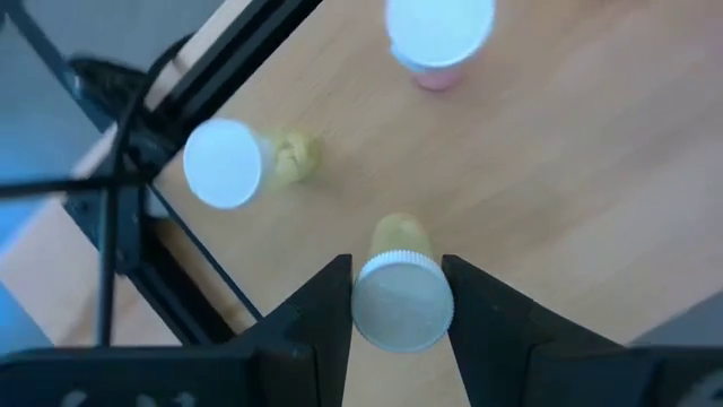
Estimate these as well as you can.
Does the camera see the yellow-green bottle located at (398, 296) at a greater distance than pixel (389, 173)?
Nope.

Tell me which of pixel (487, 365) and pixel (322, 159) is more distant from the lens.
pixel (322, 159)

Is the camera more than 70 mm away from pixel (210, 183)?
Yep.

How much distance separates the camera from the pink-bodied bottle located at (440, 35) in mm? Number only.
92

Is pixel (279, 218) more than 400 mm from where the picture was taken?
Nope.

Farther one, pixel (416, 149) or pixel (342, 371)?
pixel (416, 149)

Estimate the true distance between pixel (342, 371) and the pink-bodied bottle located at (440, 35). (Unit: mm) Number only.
86

